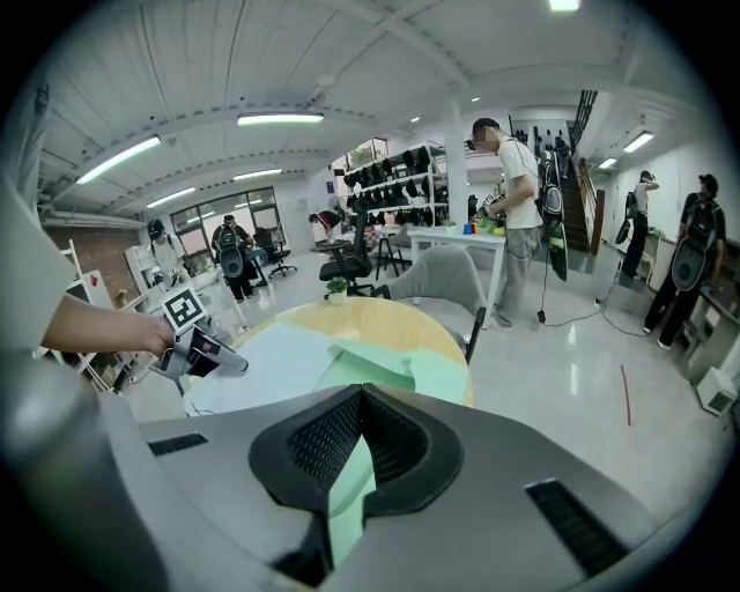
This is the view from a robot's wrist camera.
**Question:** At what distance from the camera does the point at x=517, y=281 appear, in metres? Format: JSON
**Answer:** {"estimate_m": 1.045}

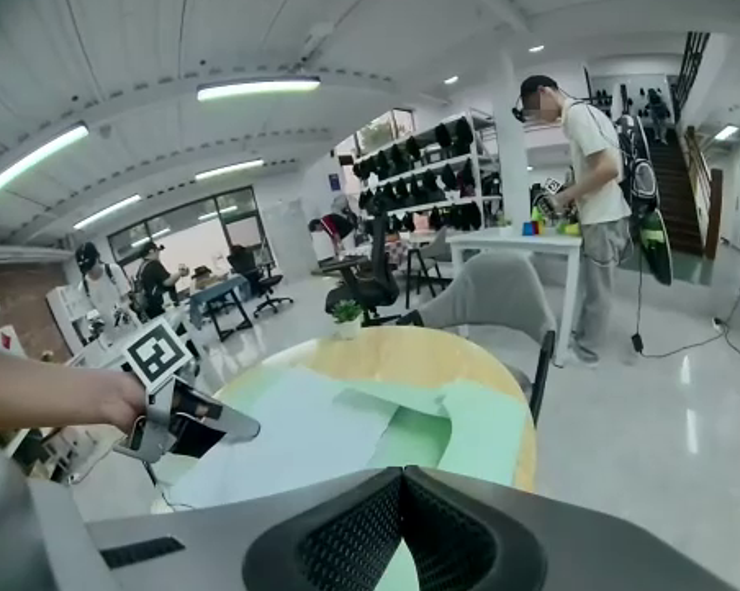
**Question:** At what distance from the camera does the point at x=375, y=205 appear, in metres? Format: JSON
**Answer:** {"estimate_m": 1.889}

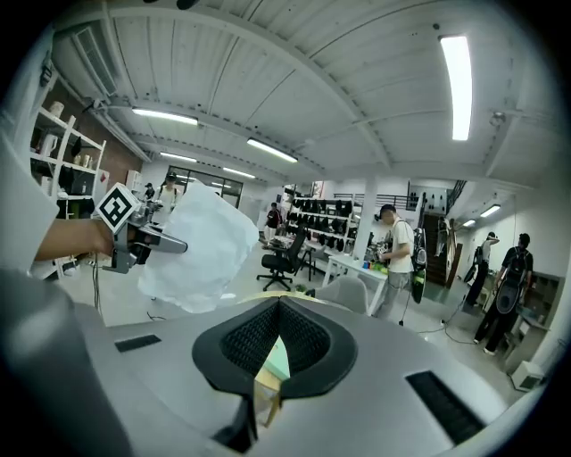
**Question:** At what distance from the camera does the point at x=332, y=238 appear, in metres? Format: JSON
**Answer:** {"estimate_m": 2.924}

